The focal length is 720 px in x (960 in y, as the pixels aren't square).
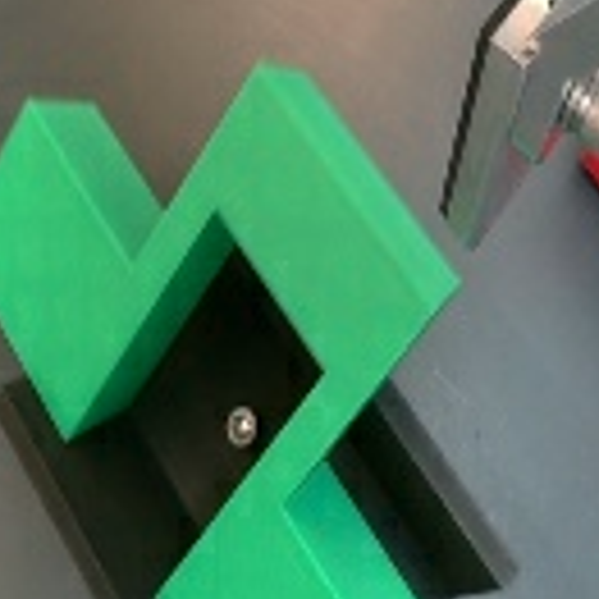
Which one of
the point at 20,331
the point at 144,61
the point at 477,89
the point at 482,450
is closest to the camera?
the point at 477,89

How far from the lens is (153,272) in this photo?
187 mm

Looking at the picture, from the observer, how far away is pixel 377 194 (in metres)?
0.177

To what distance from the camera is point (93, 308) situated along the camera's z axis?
0.643 ft

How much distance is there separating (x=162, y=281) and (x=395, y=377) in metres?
0.098

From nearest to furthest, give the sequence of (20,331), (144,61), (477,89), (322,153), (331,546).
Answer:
(477,89), (322,153), (331,546), (20,331), (144,61)

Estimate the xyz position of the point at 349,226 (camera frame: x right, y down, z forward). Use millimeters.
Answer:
(11, -13, 164)

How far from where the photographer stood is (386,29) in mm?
286

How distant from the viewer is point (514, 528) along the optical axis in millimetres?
245

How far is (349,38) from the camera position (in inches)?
11.16

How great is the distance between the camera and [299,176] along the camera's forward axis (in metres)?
0.168

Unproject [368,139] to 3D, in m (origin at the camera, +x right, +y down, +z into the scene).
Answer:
(0.026, -0.047, 0.273)

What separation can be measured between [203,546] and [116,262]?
0.060 metres

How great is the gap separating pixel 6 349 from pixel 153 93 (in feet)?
0.289

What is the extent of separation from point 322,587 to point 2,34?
19.8 centimetres

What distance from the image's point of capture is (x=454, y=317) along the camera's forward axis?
0.260 metres

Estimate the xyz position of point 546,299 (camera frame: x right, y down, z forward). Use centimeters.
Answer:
(9.0, -0.1, 26.5)

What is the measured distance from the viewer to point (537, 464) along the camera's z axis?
25.1 cm

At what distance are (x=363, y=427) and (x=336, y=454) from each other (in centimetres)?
2.2

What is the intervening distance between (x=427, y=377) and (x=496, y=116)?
146mm

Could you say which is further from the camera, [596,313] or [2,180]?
[596,313]

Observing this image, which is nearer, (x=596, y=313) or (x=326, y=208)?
(x=326, y=208)

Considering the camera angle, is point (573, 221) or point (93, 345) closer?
point (93, 345)
